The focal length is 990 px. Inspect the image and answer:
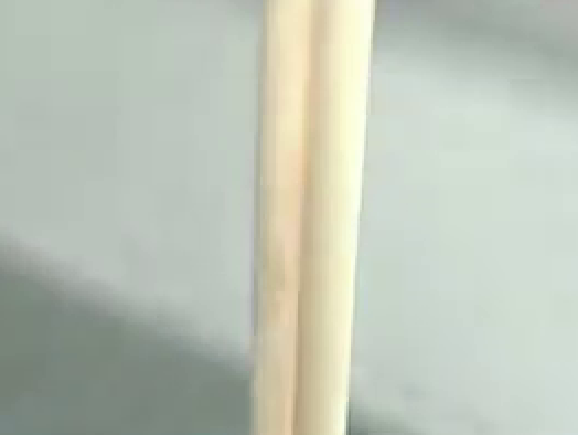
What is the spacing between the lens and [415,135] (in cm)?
51.0

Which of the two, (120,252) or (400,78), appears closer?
(400,78)

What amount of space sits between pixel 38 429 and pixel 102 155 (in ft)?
0.628

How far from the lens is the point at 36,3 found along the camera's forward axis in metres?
0.636

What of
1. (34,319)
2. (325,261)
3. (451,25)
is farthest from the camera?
(34,319)

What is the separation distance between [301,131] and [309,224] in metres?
0.011

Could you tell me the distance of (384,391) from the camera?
56.7 centimetres

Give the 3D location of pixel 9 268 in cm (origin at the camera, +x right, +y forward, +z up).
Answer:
(-18.4, 67.3, -3.4)

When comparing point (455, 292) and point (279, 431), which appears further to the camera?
point (455, 292)

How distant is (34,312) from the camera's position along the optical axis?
627 mm

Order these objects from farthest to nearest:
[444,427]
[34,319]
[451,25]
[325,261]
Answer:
[34,319] → [444,427] → [451,25] → [325,261]

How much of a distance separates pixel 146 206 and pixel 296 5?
526mm

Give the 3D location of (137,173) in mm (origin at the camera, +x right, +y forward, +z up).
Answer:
(-93, 628, 27)

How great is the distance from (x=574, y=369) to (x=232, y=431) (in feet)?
0.612

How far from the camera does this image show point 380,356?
0.563 meters

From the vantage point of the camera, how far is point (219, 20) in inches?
21.93

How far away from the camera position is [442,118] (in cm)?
49.7

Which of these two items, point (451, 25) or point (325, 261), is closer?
point (325, 261)

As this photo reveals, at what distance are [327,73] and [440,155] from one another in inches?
15.59

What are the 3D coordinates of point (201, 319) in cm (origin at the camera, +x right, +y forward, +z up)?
(-5.5, 63.2, -6.4)

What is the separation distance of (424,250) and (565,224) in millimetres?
82

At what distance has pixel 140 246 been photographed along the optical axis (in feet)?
2.123

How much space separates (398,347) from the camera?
1.816ft
